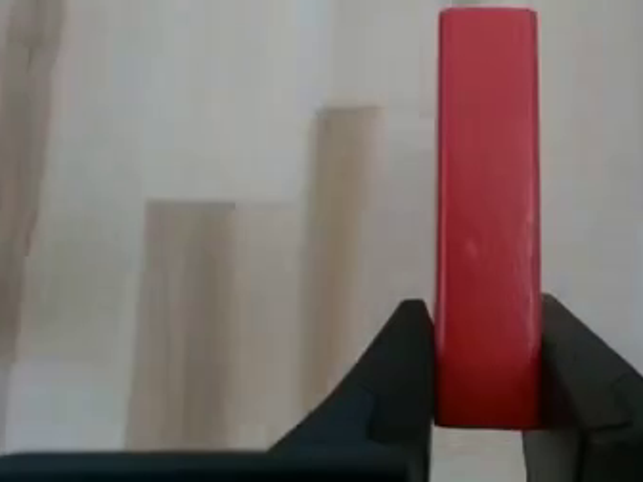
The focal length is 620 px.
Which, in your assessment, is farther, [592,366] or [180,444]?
[180,444]

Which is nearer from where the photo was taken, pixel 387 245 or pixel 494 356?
pixel 494 356

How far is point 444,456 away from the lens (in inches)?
5.13

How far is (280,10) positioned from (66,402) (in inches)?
4.15

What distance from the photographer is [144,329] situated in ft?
0.491

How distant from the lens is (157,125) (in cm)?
15.4

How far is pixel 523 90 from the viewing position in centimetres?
8.4

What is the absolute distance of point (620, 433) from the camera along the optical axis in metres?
0.058

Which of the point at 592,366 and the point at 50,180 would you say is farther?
the point at 50,180

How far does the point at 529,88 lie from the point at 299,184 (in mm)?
70

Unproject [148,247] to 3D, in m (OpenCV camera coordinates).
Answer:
(-0.040, 0.001, 0.152)

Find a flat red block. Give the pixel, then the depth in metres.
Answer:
[488, 219], 0.082 metres

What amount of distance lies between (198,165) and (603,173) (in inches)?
3.66

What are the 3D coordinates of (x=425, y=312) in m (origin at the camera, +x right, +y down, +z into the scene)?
(0.017, 0.011, 0.097)

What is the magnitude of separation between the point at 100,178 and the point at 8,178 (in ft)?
0.081

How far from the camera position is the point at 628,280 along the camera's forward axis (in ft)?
0.408

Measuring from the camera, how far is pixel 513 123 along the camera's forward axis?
8.3cm

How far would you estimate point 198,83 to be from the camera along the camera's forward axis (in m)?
0.153
